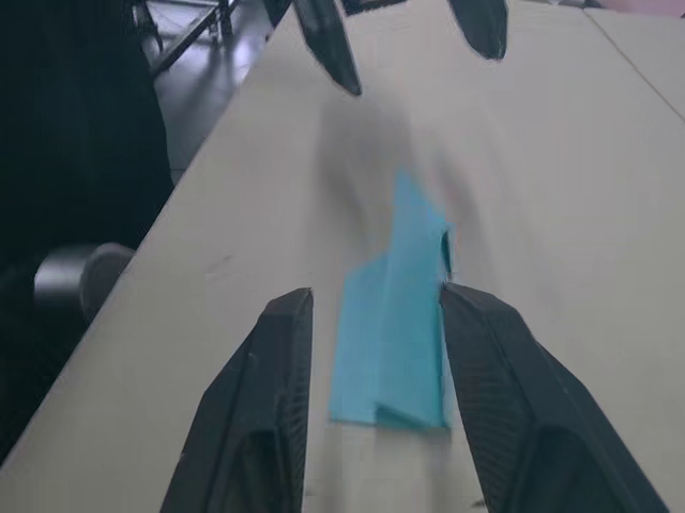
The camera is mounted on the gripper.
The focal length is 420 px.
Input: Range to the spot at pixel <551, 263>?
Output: 22.5 cm
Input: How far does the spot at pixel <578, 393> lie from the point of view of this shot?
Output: 6.2 cm
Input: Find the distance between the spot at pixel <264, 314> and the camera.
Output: 7.9 cm
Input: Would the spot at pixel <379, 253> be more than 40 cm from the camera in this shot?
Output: No
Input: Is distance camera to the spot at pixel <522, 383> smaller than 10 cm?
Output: Yes
